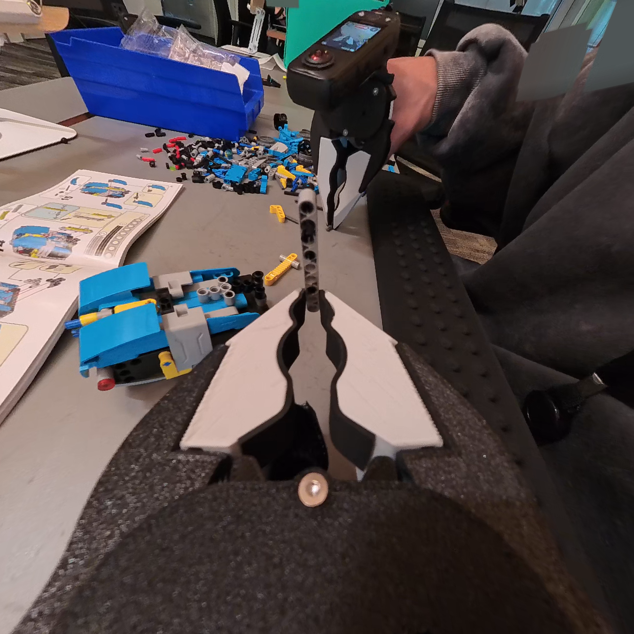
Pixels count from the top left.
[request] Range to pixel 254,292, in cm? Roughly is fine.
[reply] 21 cm.
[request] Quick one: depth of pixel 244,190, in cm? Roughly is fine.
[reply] 39 cm.
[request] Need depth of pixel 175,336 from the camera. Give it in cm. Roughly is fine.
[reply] 16 cm.
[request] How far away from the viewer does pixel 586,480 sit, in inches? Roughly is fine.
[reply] 6 in.
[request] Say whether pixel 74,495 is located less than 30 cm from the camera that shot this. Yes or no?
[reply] Yes.
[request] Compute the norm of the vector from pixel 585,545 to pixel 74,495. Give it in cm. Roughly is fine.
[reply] 28 cm.
